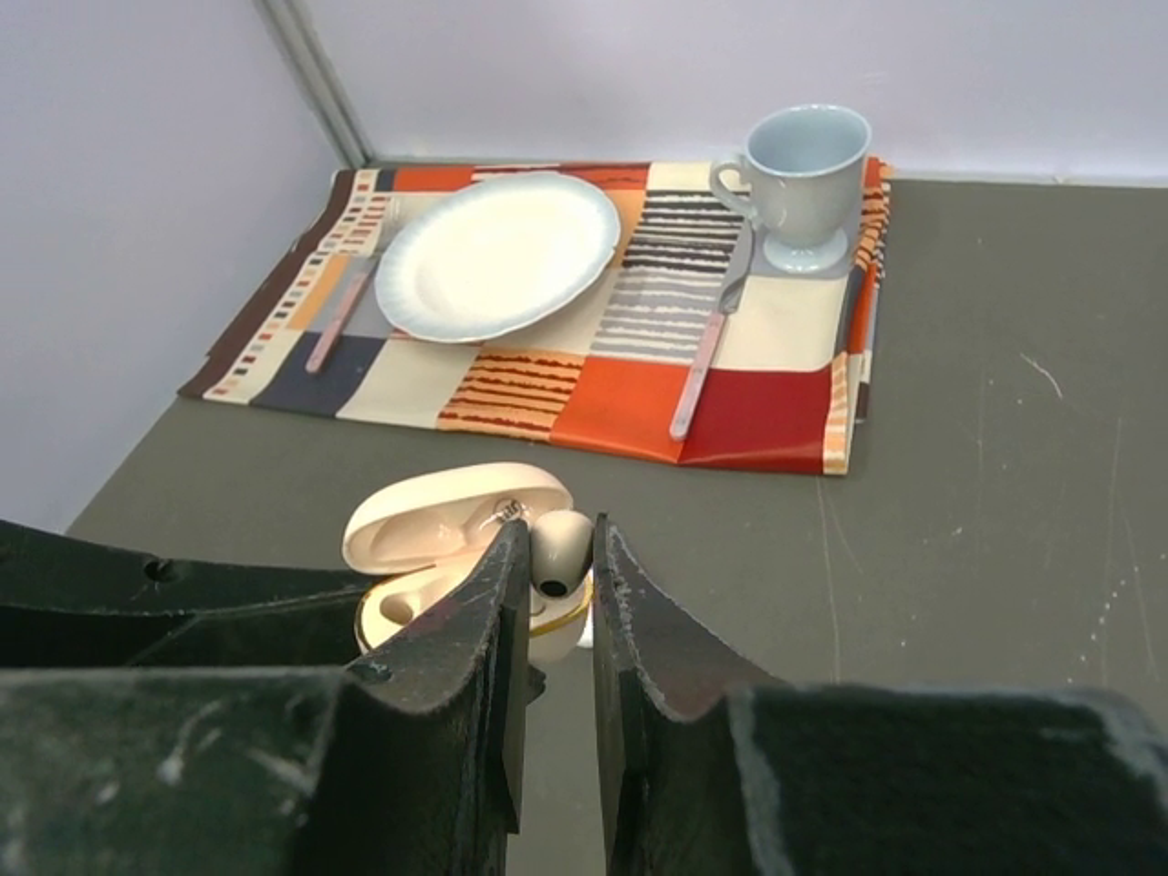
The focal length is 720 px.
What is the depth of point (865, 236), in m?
0.548
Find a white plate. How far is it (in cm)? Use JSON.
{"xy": [493, 260], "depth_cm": 62.3}
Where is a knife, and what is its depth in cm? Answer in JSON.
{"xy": [743, 250], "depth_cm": 57.6}
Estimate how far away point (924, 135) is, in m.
0.595
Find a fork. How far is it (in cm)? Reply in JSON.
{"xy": [322, 347], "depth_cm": 61.9}
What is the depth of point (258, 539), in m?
0.515
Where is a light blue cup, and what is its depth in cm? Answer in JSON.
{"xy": [792, 137], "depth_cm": 52.1}
